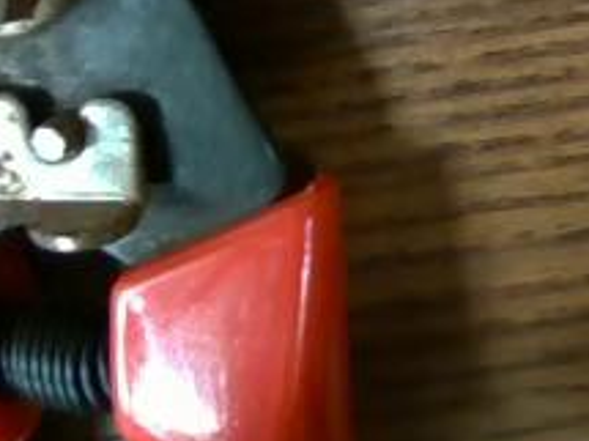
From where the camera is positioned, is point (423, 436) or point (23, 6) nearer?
point (23, 6)

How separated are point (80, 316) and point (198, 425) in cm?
1.5

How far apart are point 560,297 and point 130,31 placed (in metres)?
0.044

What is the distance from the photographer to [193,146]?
0.239ft

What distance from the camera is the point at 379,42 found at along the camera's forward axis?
0.251 feet

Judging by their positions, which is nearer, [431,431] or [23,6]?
[23,6]

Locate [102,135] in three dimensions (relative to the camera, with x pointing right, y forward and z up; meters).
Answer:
(-0.014, 0.072, 0.006)

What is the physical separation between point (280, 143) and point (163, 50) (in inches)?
0.60

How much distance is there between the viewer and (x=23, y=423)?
0.086 meters

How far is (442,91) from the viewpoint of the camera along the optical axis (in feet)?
0.252

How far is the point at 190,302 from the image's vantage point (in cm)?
7.5

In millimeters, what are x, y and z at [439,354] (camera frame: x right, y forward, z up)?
(14, 86, -13)

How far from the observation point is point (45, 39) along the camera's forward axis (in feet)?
0.234

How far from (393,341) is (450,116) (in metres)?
0.023

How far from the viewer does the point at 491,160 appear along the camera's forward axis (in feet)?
0.257

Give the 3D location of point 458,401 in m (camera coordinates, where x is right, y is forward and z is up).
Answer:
(0.017, 0.088, -0.018)

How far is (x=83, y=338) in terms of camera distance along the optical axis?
0.264 feet

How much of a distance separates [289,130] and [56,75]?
0.020 metres

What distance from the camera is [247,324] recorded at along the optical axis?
7.4 centimetres
